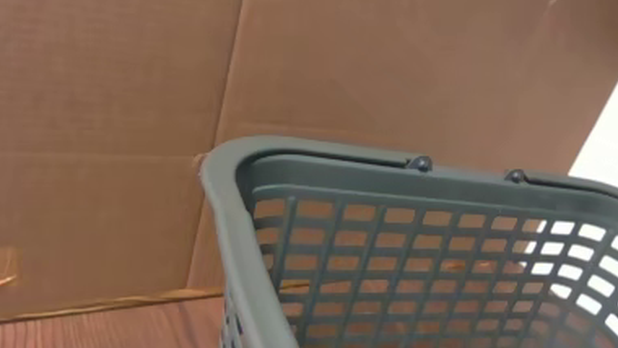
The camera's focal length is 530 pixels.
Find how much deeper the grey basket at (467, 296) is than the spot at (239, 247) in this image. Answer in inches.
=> 9.0
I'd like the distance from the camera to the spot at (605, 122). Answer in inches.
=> 30.5
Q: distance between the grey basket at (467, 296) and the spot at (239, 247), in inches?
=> 11.7
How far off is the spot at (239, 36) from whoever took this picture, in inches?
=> 18.8
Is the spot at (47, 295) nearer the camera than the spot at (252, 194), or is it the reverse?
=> spot at (252, 194)
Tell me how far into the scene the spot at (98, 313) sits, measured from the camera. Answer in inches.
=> 21.5
